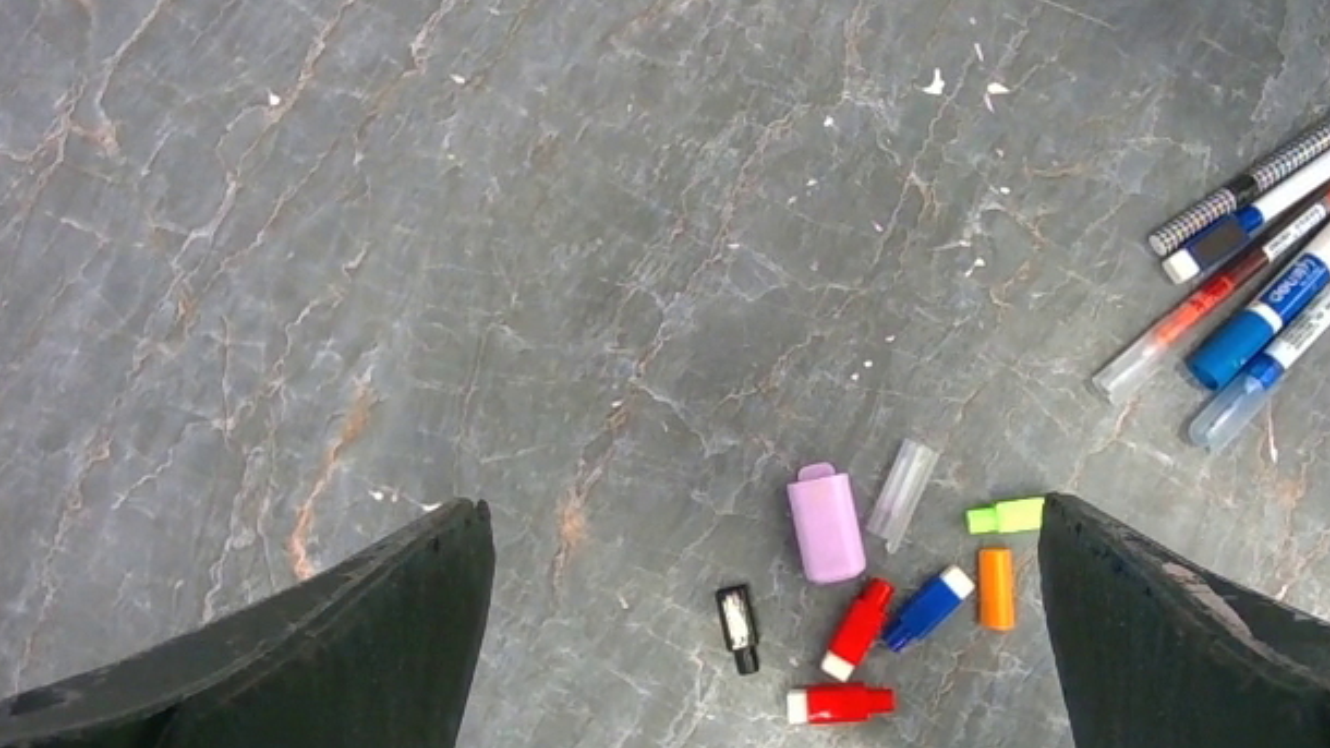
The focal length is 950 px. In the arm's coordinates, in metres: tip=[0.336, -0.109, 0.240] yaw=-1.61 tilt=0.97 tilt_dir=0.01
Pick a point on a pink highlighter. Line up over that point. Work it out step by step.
Pink highlighter: pixel (825, 520)
Going straight down, the gripper lands at: (806, 495)
Gap right in the image: about 0.007 m
Gap up in the image: about -0.010 m
Image right, in the arm's axes = (cos(yaw), sin(yaw)) = (cos(-1.61), sin(-1.61)) = (-0.039, -0.999)
Image up, in the arm's axes = (-sin(yaw), cos(yaw)) = (0.999, -0.039)
Move = gap right * image right + gap up * image up = 0.007 * (-0.039, -0.999) + (-0.010) * (0.999, -0.039) = (-0.010, -0.007) m
Goal = tip + move = (0.336, -0.109) + (-0.010, -0.007) = (0.326, -0.116) m
Distance to move = sqrt((-0.010)^2 + (-0.007)^2) = 0.012 m
Lined up already (within 0.02 m)? 0.012 < 0.02, so yes
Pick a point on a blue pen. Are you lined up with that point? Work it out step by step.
Blue pen: pixel (947, 589)
Going straight down, the gripper lands at: (806, 495)
Gap right in the image: about 0.053 m
Gap up in the image: about -0.037 m
Image right, in the arm's axes = (cos(yaw), sin(yaw)) = (cos(-1.61), sin(-1.61)) = (-0.039, -0.999)
Image up, in the arm's axes = (-sin(yaw), cos(yaw)) = (0.999, -0.039)
Move = gap right * image right + gap up * image up = 0.053 * (-0.039, -0.999) + (-0.037) * (0.999, -0.039) = (-0.039, -0.052) m
Goal = tip + move = (0.336, -0.109) + (-0.039, -0.052) = (0.297, -0.161) m
Distance to move = sqrt((-0.039)^2 + (-0.052)^2) = 0.065 m
Lined up (within 0.02 m)? 0.065 >= 0.02, so no
